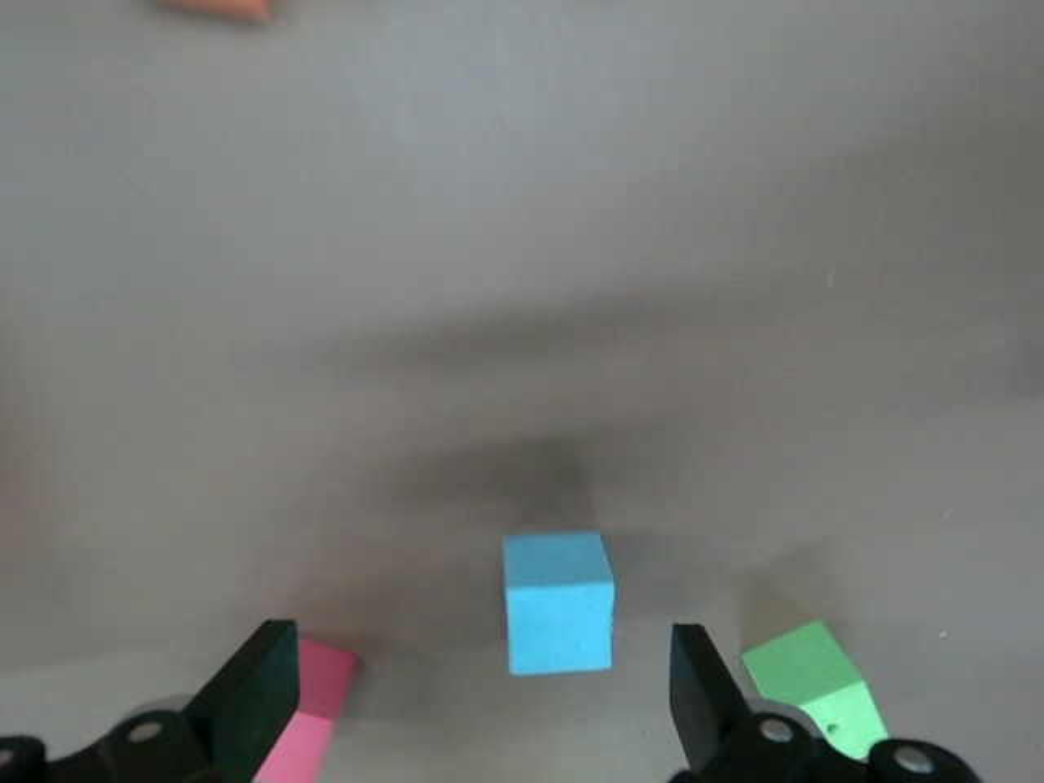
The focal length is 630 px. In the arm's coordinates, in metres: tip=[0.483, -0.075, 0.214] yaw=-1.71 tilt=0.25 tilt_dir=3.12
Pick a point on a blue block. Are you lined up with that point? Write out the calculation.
Blue block: pixel (560, 591)
Spot straight below the gripper: (497, 379)
Gap right in the picture: about 0.033 m
Gap up in the picture: about -0.104 m
Picture right, in the arm's axes = (cos(yaw), sin(yaw)) = (cos(-1.71), sin(-1.71)) = (-0.139, -0.990)
Picture up, in the arm's axes = (-sin(yaw), cos(yaw)) = (0.990, -0.139)
Move = gap right * picture right + gap up * picture up = 0.033 * (-0.139, -0.990) + (-0.104) * (0.990, -0.139) = (-0.108, -0.018) m
Goal = tip + move = (0.483, -0.075) + (-0.108, -0.018) = (0.375, -0.093) m
Length of the move = sqrt((-0.108)^2 + (-0.018)^2) = 0.109 m
Lined up (within 0.02 m)? 0.109 >= 0.02, so no
